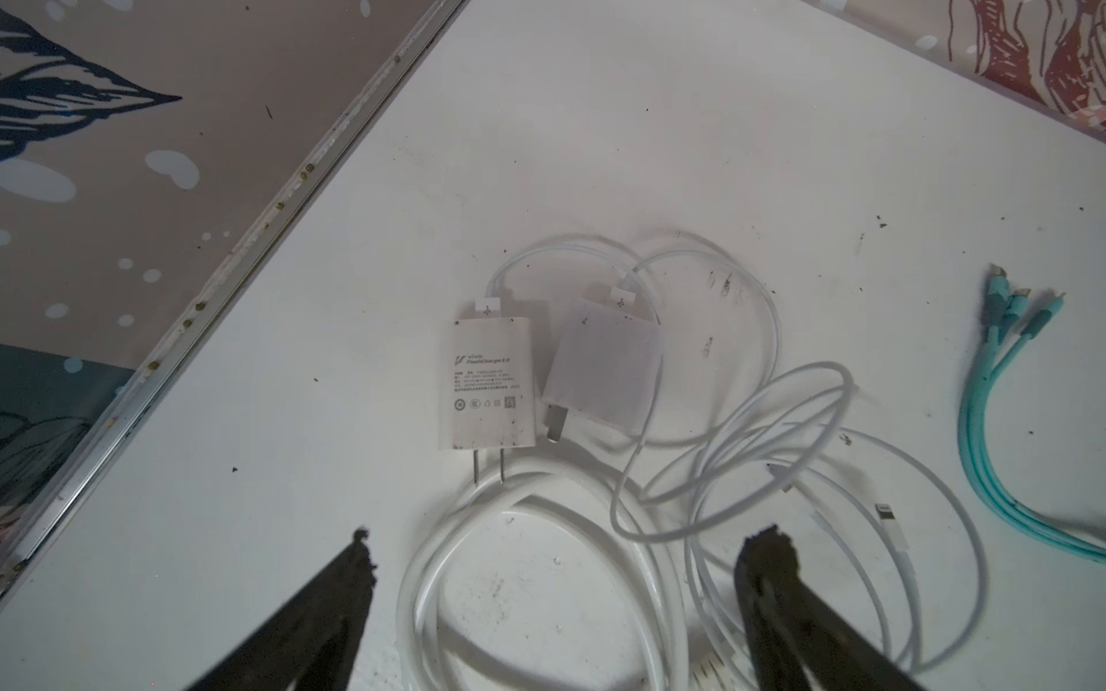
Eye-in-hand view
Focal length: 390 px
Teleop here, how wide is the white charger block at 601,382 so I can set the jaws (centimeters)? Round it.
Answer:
About 5 centimetres.
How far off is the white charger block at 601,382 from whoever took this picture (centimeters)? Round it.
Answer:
About 18 centimetres.
